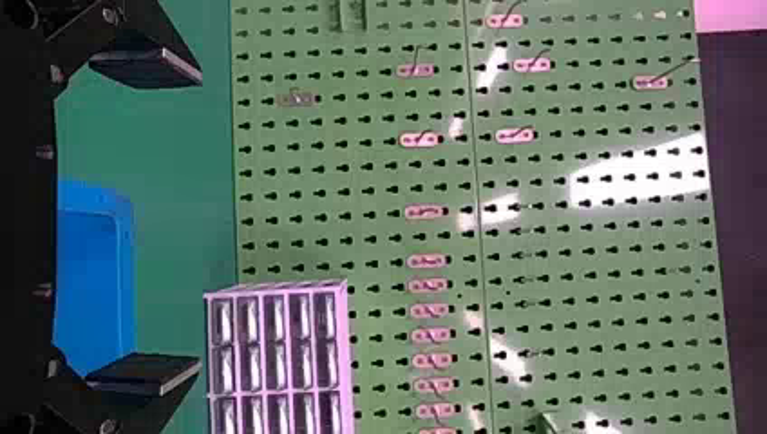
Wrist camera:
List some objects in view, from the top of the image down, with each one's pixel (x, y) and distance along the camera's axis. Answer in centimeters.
pink pegboard hook: [494, 20]; 82.9 cm
pink pegboard hook: [538, 64]; 82.4 cm
pink pegboard hook: [415, 69]; 80.9 cm
pink pegboard hook: [639, 82]; 82.2 cm
pink pegboard hook: [523, 134]; 81.3 cm
pink pegboard hook: [422, 138]; 80.7 cm
green perforated pegboard: [512, 199]; 80.5 cm
pink pegboard hook: [415, 212]; 80.1 cm
pink pegboard hook: [420, 261]; 79.6 cm
pink pegboard hook: [433, 284]; 79.3 cm
pink pegboard hook: [422, 311]; 79.0 cm
blue plastic bin: [94, 322]; 27.8 cm
pink pegboard hook: [424, 335]; 78.7 cm
pink storage rack: [279, 353]; 62.7 cm
pink pegboard hook: [431, 360]; 78.6 cm
pink pegboard hook: [426, 386]; 78.1 cm
pink pegboard hook: [426, 411]; 77.8 cm

